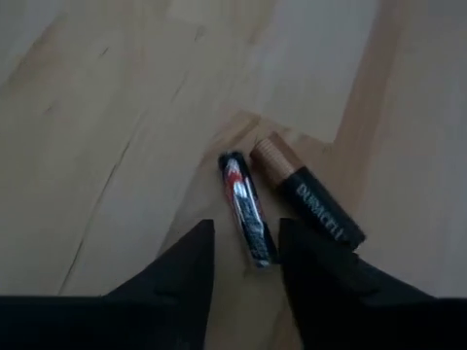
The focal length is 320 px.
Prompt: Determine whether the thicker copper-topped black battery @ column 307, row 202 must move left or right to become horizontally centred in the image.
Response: left

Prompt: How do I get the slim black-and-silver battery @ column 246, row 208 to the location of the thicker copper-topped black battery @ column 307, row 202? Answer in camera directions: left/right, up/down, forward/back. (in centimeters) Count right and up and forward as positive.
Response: [2.1, 0.2, -0.3]

